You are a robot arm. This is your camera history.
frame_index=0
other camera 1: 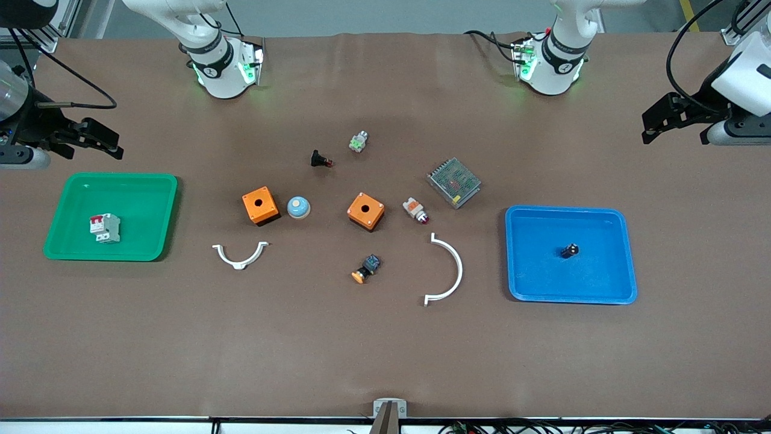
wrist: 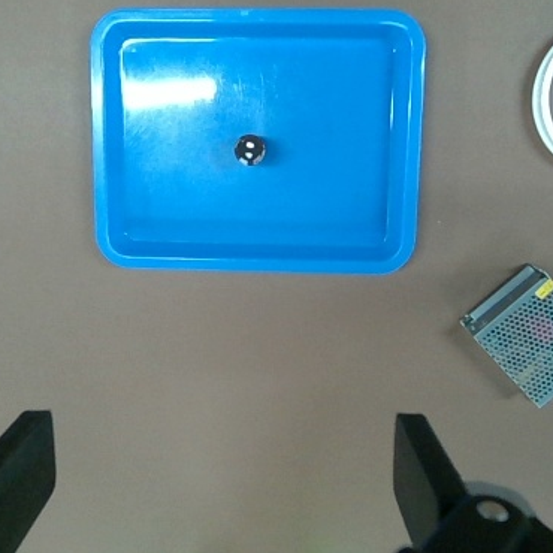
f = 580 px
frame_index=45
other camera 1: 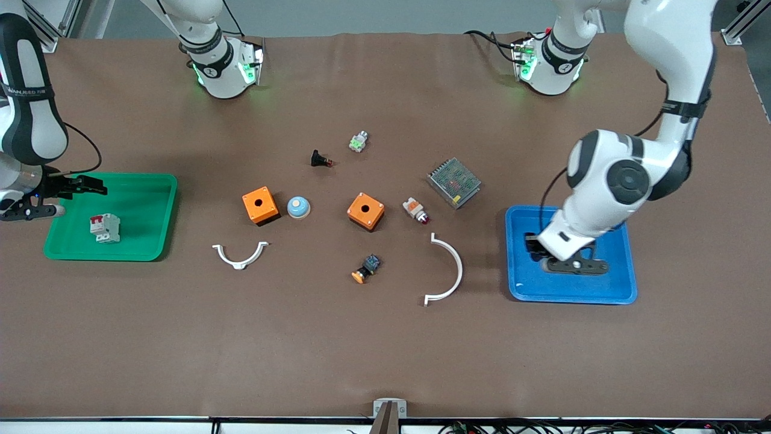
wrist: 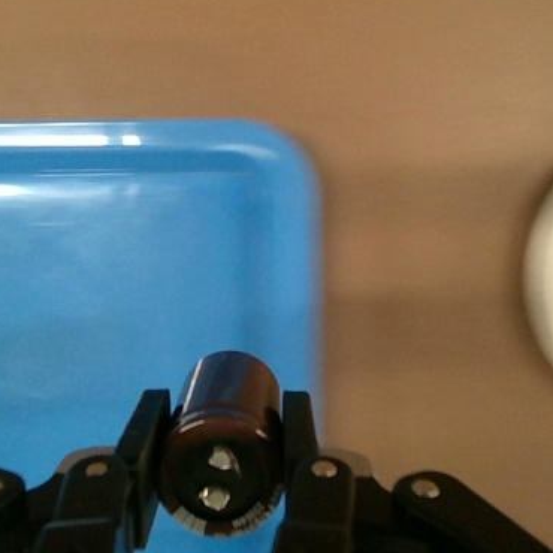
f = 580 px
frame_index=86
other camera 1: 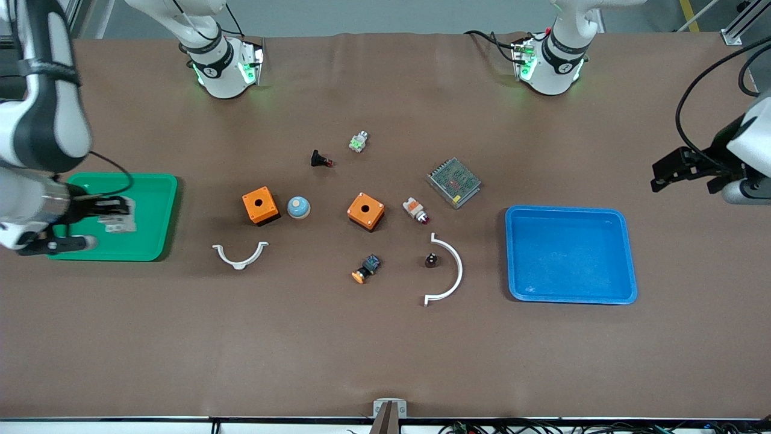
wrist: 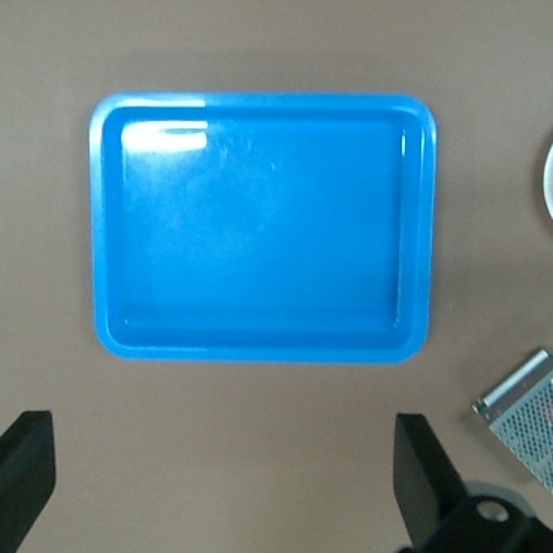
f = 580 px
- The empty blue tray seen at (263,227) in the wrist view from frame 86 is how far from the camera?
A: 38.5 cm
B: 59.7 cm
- B
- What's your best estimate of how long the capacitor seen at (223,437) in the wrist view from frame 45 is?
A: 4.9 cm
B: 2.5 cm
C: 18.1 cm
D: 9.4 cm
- A
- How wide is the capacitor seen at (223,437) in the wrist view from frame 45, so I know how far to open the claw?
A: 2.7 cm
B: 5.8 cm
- A
